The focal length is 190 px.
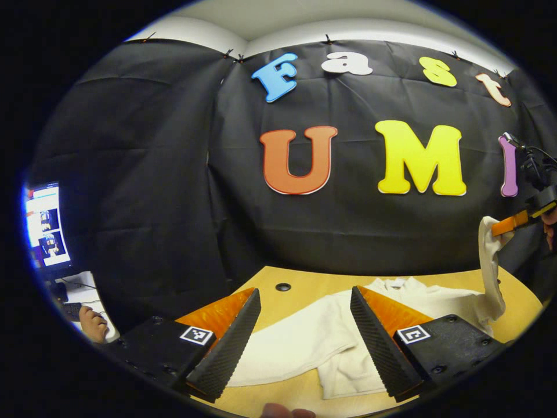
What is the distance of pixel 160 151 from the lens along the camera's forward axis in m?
0.648

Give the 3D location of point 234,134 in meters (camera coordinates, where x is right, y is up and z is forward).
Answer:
(-0.215, 0.380, 0.776)

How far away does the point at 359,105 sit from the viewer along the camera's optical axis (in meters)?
0.576

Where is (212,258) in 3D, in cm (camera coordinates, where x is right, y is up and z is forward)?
(-32.7, -26.4, 82.7)

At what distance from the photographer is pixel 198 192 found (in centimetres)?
79.0

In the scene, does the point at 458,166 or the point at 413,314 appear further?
the point at 458,166

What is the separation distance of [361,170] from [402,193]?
17.6cm

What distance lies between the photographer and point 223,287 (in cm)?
85.3

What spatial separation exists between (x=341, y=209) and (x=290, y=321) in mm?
459

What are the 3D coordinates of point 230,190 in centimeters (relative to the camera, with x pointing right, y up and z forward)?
(-21.3, 9.4, 79.9)

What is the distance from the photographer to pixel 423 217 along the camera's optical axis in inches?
20.04

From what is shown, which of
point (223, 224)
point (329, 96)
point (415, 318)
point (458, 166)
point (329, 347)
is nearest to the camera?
point (415, 318)

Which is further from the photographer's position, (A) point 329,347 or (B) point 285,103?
(B) point 285,103

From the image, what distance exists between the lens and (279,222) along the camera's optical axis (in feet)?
2.447

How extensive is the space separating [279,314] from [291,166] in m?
0.594

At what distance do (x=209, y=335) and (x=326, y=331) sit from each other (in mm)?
383

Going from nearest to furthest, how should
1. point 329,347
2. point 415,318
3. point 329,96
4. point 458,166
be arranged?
point 415,318 → point 329,347 → point 458,166 → point 329,96

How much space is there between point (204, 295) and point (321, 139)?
96.2cm

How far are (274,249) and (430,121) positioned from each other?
0.893 m

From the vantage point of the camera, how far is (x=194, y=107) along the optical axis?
714mm

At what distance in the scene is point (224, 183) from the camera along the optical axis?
805mm

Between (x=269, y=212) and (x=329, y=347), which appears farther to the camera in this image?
(x=269, y=212)

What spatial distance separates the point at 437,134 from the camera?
1.448ft
